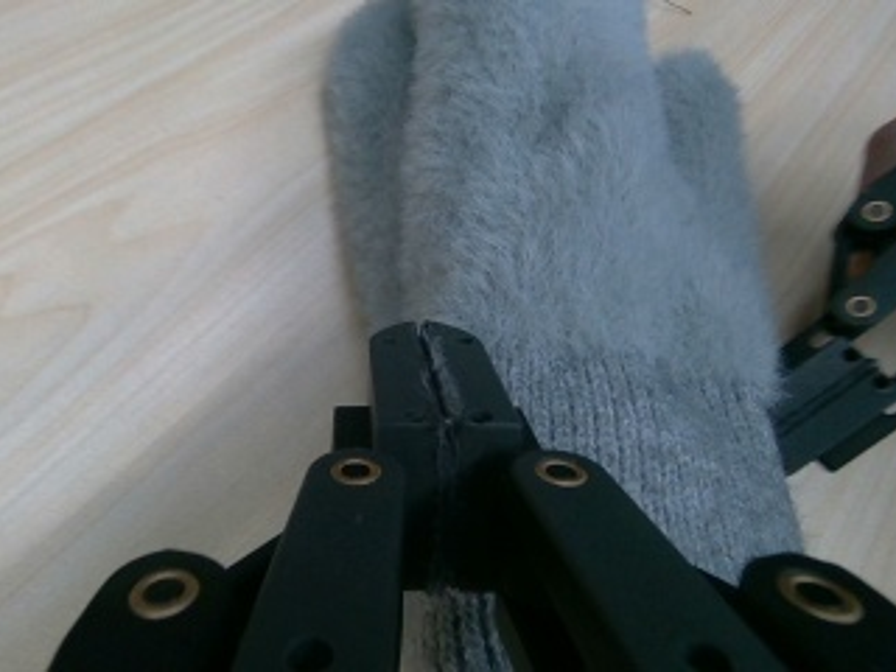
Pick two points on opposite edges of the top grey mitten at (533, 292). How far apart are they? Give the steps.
Real size ~ 10.9 cm
Edges: (371, 319), (758, 257)
Size in the image = sqrt((758 - 371)**2 + (319 - 257)**2) = 392 px
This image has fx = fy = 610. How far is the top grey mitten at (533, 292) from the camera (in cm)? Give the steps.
Distance from the camera = focal length * real size / size in the image = 610 * 10.9 / 392 = 17.0 cm
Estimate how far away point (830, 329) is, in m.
0.15
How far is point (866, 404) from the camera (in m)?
0.15
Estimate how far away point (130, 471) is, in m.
0.15
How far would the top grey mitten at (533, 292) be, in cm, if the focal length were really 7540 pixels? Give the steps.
Distance from the camera = focal length * real size / size in the image = 7540 * 10.9 / 392 = 209.7 cm
